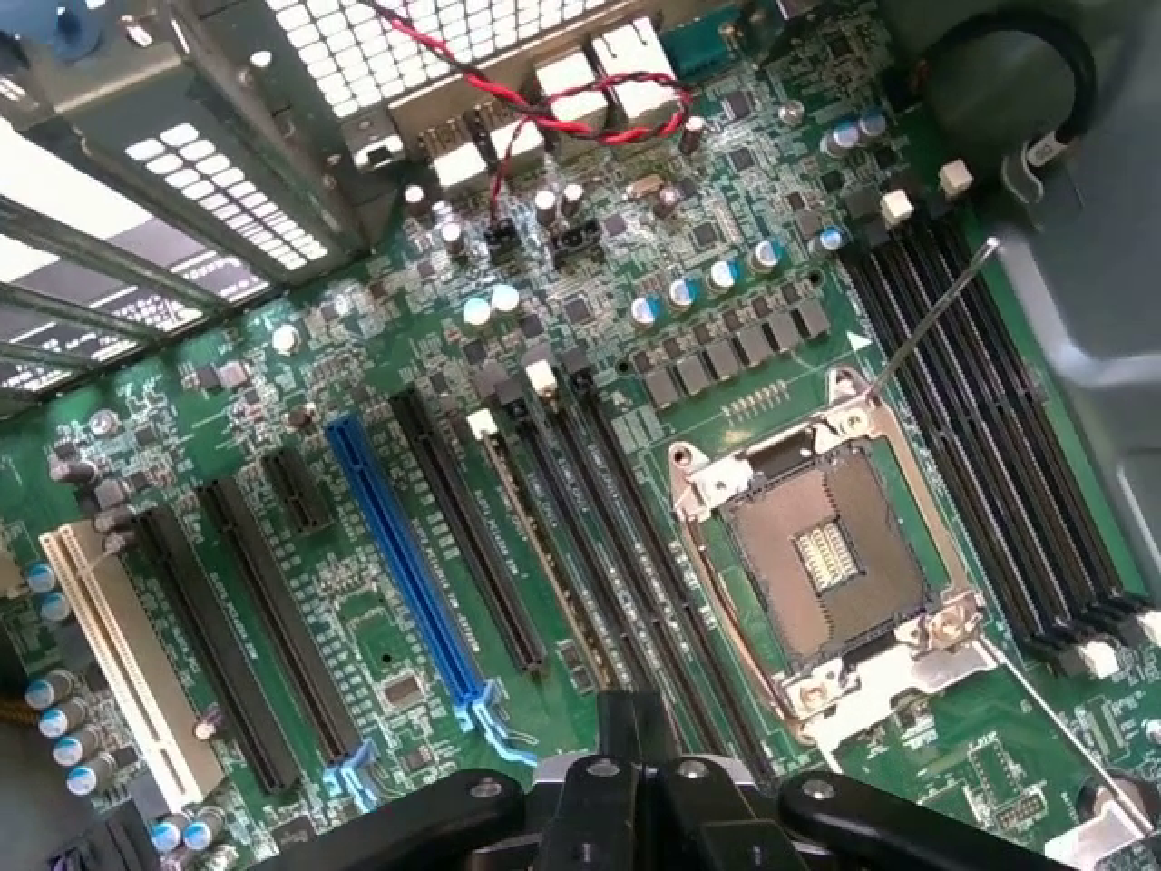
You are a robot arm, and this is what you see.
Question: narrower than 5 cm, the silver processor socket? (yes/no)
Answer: No.

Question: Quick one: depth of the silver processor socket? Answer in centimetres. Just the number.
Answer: 22.3

